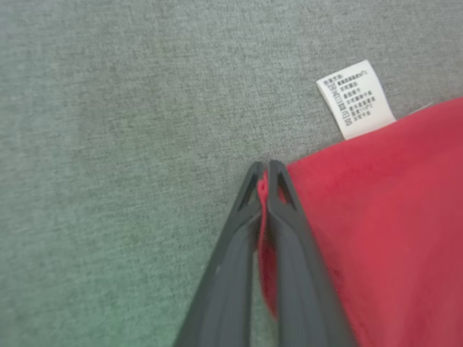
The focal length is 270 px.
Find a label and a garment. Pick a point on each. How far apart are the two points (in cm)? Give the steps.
Label: at (352, 88), depth ≈ 11.4 cm
Garment: at (459, 201), depth ≈ 11.7 cm
Offset in the image plane ≈ 7.0 cm
Depth offset = 11.7 − 11.4 = 0.3 cm
Total distance = √(offset in the image plane² + depth offset²) = √(7.0² + 0.3²) = 7.0 cm
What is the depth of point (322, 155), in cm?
10.8
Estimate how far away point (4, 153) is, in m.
0.085
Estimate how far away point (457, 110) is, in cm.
12.2
